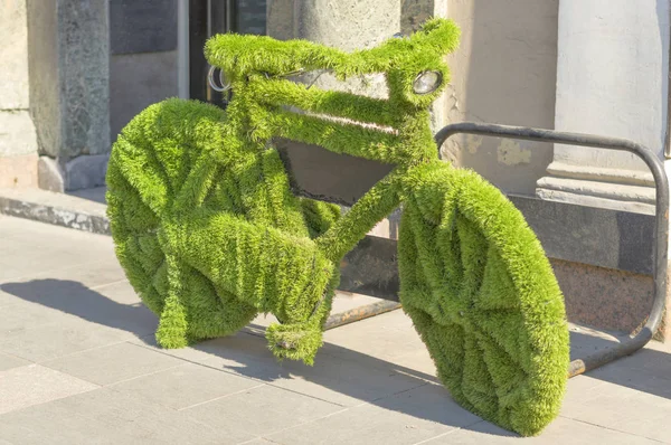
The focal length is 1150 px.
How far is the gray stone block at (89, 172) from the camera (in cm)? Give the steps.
Endpoints: (64, 172), (106, 172)
Real span ≈ 32.5 cm
Apparent span = 106 - 64 = 42 px
Distance from the camera = focal length · real span / apparent span = 1150 · 32.5 / 42 = 889.9 cm
